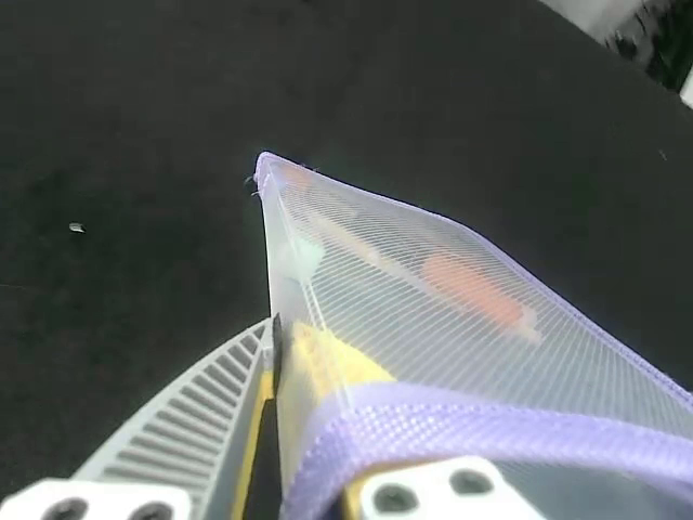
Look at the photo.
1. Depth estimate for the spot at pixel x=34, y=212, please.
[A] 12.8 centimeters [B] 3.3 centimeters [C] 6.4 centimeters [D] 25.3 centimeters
[D] 25.3 centimeters
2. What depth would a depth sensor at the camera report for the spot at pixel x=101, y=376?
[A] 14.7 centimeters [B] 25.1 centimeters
[B] 25.1 centimeters
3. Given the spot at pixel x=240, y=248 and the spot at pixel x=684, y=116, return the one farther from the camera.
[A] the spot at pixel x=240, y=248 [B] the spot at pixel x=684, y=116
[B] the spot at pixel x=684, y=116
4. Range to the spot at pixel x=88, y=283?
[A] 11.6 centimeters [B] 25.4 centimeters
[B] 25.4 centimeters
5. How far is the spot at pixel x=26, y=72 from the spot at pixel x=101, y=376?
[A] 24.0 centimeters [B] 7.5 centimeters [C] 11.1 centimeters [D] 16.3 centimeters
[D] 16.3 centimeters
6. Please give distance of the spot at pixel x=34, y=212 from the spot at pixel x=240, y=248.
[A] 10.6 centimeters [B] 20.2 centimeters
[A] 10.6 centimeters
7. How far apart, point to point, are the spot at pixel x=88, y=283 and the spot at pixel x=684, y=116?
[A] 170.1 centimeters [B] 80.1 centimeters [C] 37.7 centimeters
[C] 37.7 centimeters
